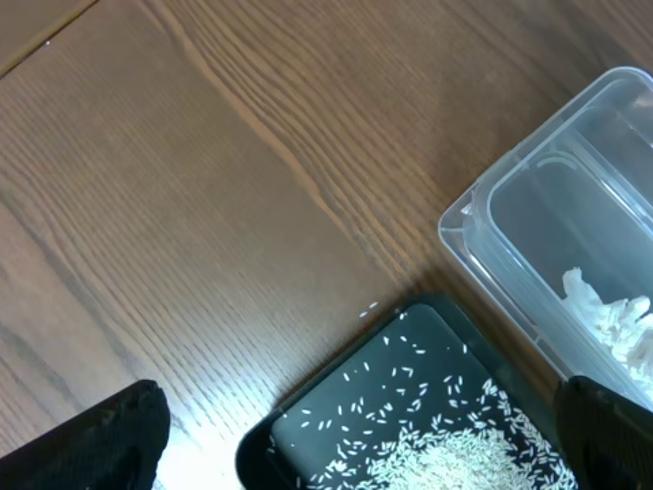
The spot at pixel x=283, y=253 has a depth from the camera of 36 centimeters.
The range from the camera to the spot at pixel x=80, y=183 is 38 centimeters.
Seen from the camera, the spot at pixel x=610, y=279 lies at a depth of 33 centimeters.
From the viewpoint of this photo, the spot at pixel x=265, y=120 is 37 centimeters away.
